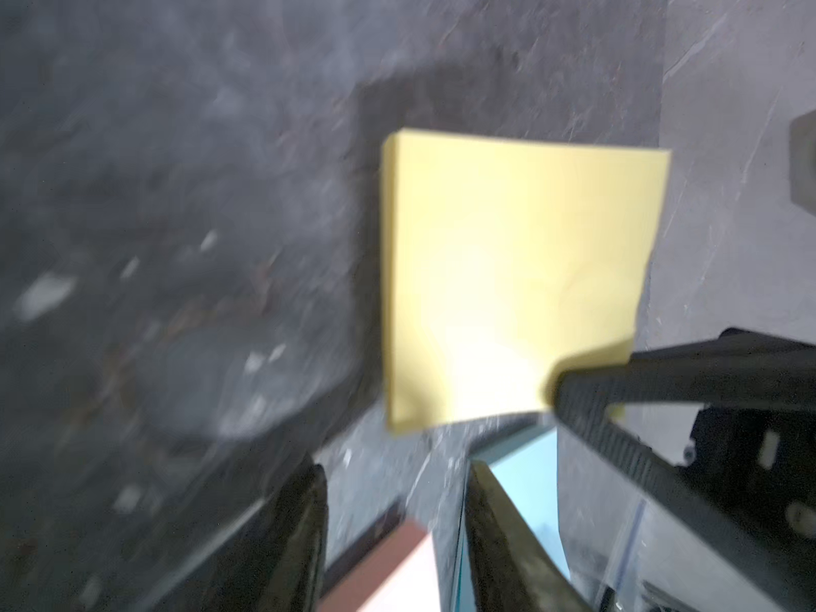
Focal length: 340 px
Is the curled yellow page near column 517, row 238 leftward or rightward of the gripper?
Right.
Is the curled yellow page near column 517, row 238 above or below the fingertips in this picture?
Above.
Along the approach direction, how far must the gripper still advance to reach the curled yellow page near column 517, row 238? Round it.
2 centimeters.
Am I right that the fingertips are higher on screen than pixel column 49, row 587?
Yes.
